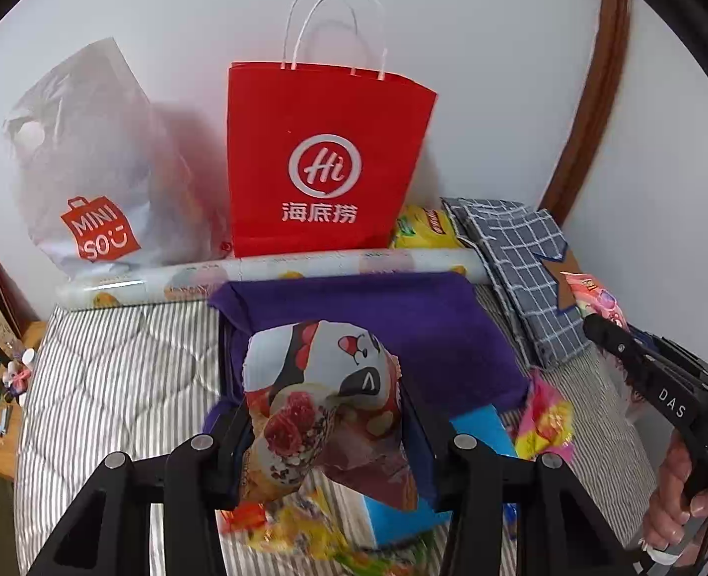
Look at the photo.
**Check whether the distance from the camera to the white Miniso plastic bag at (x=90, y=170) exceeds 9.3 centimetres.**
yes

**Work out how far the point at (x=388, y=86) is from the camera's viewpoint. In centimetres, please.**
In this image, the depth of the point at (x=388, y=86) is roughly 27.7 centimetres.

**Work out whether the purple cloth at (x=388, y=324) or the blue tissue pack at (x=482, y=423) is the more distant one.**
Comparing how far the purple cloth at (x=388, y=324) and the blue tissue pack at (x=482, y=423) are from the camera, the farther is the purple cloth.

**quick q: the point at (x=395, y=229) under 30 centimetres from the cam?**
no

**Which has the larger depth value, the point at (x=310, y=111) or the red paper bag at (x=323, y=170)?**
Ranking the point at (x=310, y=111) and the red paper bag at (x=323, y=170) by depth, the farther comes out as the red paper bag at (x=323, y=170).

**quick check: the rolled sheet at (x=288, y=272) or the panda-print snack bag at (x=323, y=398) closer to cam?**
Out of the rolled sheet at (x=288, y=272) and the panda-print snack bag at (x=323, y=398), closest to the camera is the panda-print snack bag.

